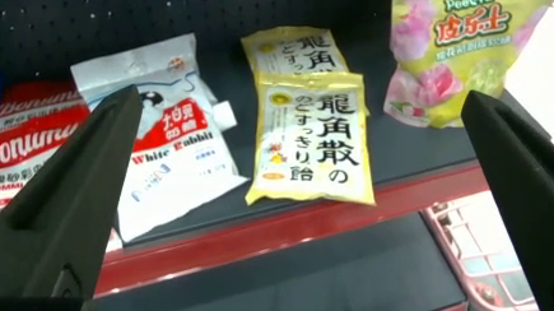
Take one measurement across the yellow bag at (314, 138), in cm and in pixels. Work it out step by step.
Real size ≈ 12.2 cm
Endpoints: (258, 137), (366, 139)
Size in pixels = √((366 − 258)² + (139 − 137)²) = 108 px
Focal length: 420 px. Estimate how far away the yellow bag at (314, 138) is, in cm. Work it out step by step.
Depth = focal length × real size ÷ size in pixels = 420 × 12.2 ÷ 108 = 47.4 cm
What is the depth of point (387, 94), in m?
0.515
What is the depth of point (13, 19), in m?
0.506
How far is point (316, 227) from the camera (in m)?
0.450
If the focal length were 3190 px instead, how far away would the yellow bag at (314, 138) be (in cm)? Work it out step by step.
Depth = focal length × real size ÷ size in pixels = 3190 × 12.2 ÷ 108 = 360.4 cm
